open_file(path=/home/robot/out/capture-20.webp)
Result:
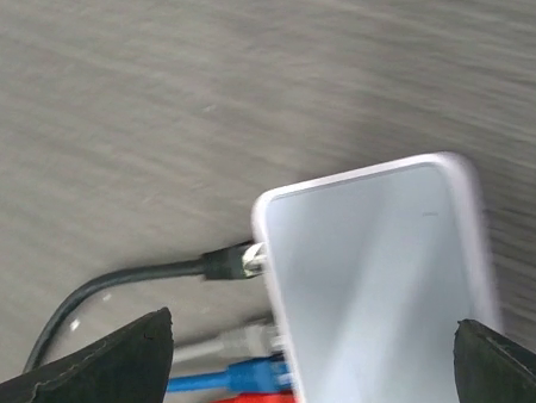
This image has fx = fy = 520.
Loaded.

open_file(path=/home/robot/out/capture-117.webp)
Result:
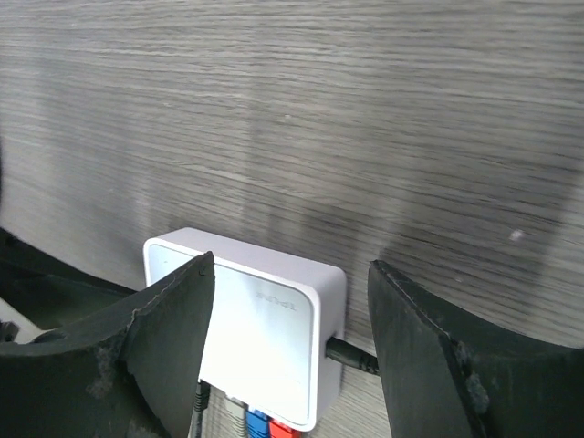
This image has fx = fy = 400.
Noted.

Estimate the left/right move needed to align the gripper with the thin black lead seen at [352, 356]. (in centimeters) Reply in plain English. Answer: 2.6 centimeters to the right or so.
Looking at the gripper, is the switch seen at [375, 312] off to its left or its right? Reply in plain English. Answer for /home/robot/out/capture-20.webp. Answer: Right, no doubt.
